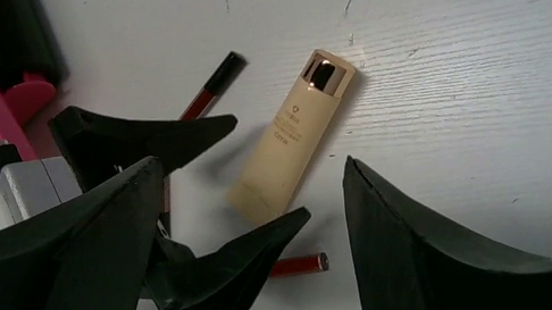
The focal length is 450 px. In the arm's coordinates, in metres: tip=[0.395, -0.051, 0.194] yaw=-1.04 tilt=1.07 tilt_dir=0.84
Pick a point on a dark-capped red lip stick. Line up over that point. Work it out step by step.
Dark-capped red lip stick: at (312, 264)
Spot straight below the gripper: (387, 166)
Error right in the image ≈ -0.055 m
Error up in the image ≈ -0.071 m
Image right, in the arm's axes = (cos(yaw), sin(yaw)) = (cos(-1.04), sin(-1.04)) = (0.506, -0.862)
Image up, in the arm's axes = (-sin(yaw), cos(yaw)) = (0.862, 0.506)
Move = error right × image right + error up × image up = -0.055 × (0.506, -0.862) + (-0.071) × (0.862, 0.506) = (-0.089, 0.011) m
Target = tip + move = (0.395, -0.051) + (-0.089, 0.011) = (0.306, -0.040) m
Distance to move = √((-0.089)² + 0.011²) = 0.090 m
Lined up before the move (within 0.02 m)? 0.090 ≥ 0.02, so no
